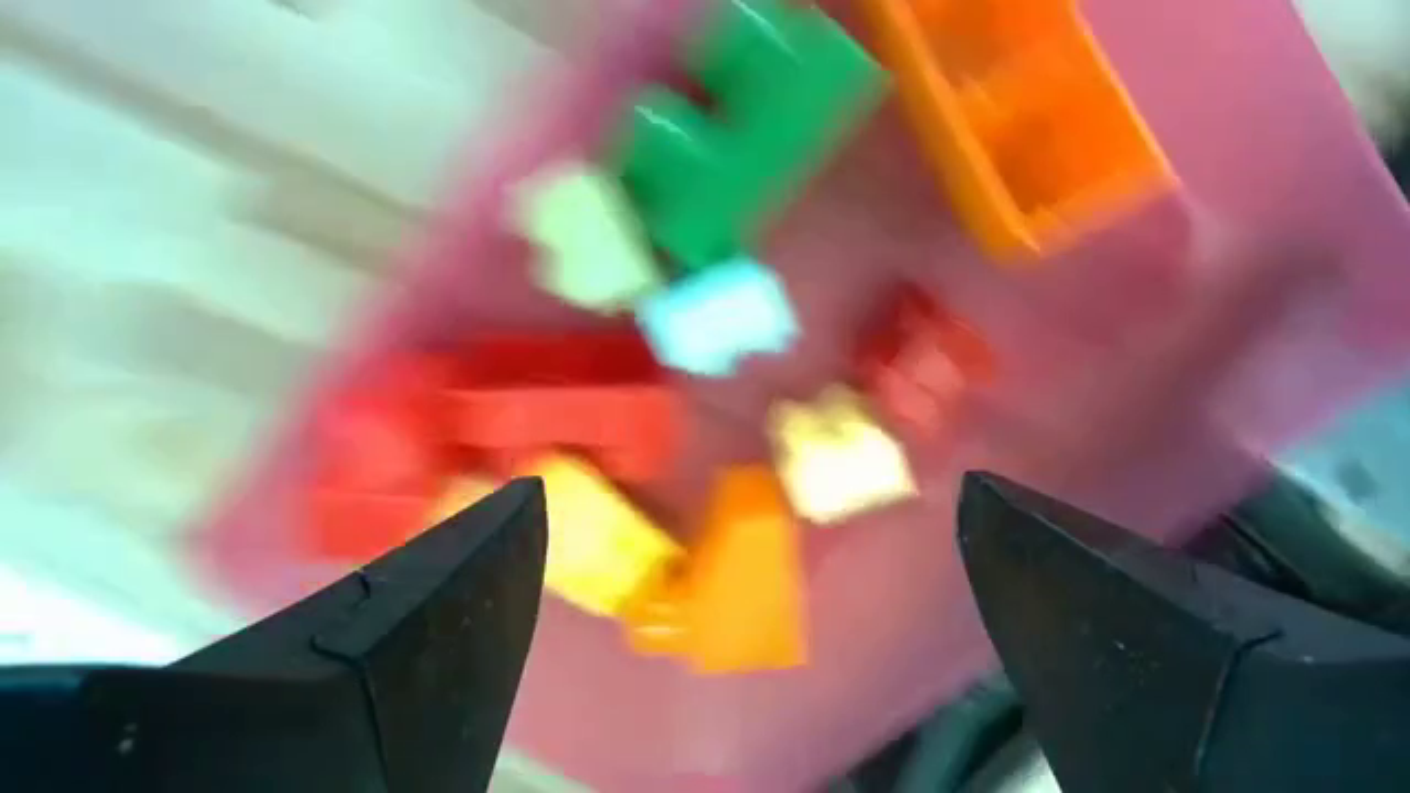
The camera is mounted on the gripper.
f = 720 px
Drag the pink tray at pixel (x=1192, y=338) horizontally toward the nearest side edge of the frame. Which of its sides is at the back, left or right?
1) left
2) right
1
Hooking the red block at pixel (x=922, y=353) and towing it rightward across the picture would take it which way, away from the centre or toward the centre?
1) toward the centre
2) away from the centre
2
